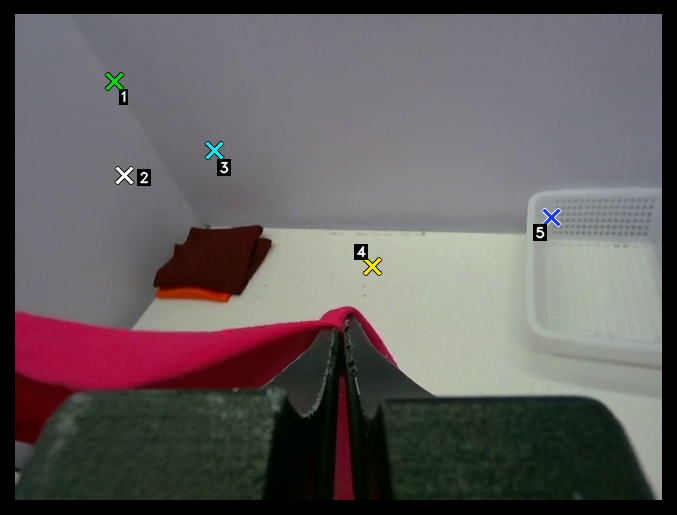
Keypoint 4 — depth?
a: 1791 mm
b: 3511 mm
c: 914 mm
c
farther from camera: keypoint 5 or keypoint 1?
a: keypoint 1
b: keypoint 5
a
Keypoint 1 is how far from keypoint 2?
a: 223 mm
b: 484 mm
a
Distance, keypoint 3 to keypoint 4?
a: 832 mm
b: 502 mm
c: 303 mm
b
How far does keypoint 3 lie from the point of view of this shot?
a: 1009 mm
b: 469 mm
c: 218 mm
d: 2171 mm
a
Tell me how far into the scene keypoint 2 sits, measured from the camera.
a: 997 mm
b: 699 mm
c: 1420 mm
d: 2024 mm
a
